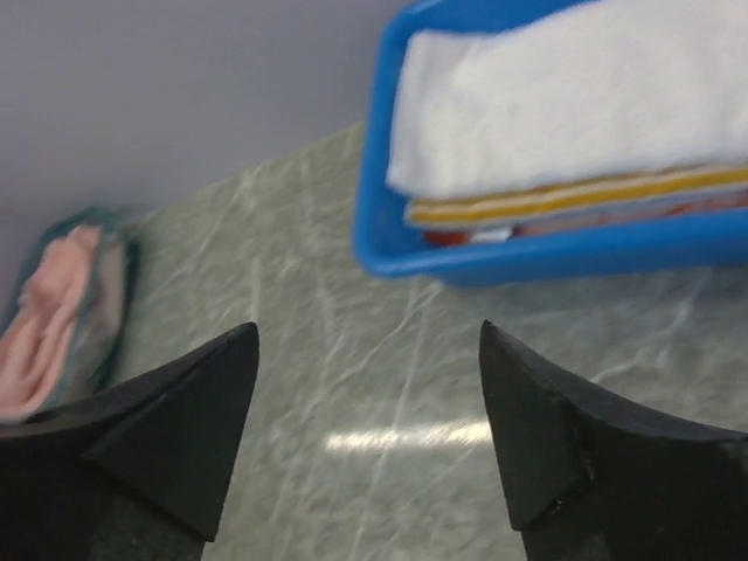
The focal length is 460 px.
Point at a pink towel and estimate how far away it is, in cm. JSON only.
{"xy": [35, 344], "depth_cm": 71.8}
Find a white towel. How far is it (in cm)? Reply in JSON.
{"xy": [609, 87], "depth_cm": 37.5}
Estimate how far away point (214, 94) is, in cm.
60.2
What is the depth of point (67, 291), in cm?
75.7
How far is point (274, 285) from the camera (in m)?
0.613
